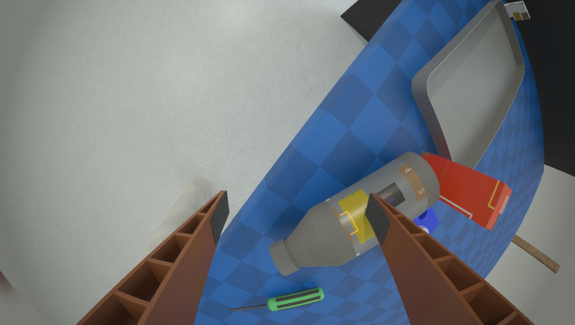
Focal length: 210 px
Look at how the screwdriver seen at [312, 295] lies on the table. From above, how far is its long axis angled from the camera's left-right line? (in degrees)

9°

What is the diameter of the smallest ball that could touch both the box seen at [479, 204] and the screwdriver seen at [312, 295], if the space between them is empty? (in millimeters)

154 millimeters

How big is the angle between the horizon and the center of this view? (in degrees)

72°

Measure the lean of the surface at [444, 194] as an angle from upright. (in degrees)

0°

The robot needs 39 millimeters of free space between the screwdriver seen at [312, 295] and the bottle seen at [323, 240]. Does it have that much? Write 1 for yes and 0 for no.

1

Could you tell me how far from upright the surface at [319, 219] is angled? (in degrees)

18°

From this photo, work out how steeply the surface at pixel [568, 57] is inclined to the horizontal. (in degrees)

90°

